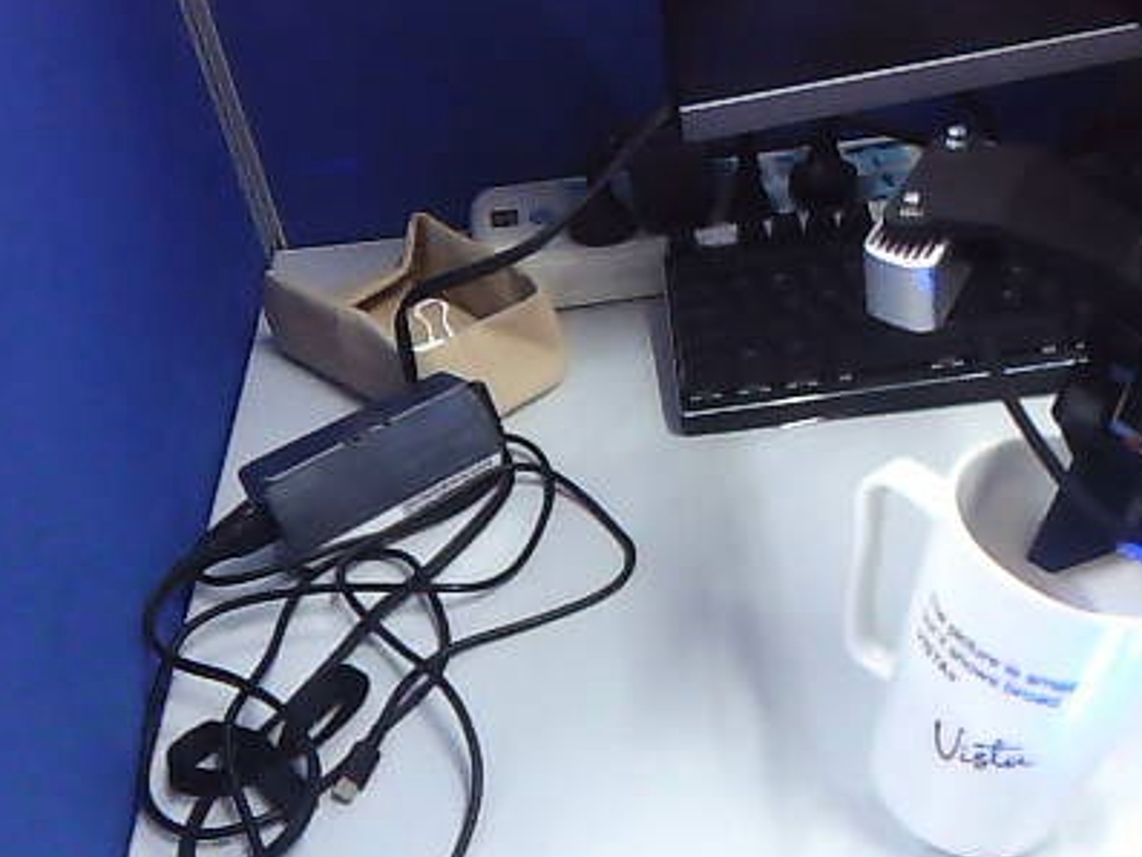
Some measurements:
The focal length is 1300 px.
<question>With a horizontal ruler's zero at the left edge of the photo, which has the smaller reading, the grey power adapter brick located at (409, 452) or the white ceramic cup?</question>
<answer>the grey power adapter brick</answer>
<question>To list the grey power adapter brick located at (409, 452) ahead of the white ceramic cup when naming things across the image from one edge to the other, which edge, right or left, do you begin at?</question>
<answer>left</answer>
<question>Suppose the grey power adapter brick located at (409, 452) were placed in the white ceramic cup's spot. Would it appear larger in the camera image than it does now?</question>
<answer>yes</answer>
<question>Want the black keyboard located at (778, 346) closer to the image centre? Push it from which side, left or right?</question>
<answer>right</answer>
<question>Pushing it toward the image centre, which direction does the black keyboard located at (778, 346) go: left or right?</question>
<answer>left</answer>
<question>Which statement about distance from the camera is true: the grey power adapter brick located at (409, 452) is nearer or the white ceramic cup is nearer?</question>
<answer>the white ceramic cup is nearer</answer>
